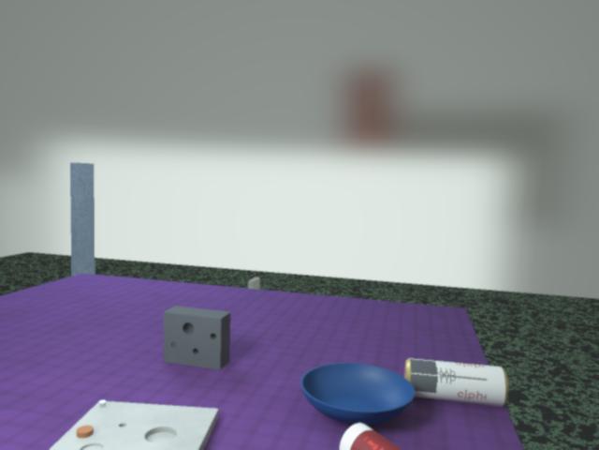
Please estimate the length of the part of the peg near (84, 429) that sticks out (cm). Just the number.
0.6
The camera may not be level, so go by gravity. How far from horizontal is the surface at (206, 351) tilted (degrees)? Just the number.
90
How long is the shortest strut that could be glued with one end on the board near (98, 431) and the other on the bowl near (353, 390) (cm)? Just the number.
10.8
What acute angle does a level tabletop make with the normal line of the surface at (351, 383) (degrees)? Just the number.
53
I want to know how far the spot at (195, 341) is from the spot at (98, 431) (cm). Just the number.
23.1
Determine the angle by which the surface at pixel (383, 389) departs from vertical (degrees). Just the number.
51
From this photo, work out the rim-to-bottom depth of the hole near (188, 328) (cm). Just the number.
1.4
